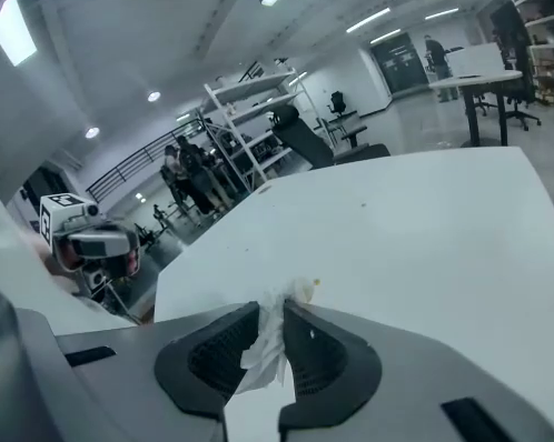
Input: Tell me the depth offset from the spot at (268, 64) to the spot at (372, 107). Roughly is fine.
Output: roughly 1929 mm
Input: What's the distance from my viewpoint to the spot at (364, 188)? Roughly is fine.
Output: roughly 293 mm
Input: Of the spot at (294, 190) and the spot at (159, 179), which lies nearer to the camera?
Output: the spot at (294, 190)
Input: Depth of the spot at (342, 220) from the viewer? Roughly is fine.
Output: roughly 256 mm
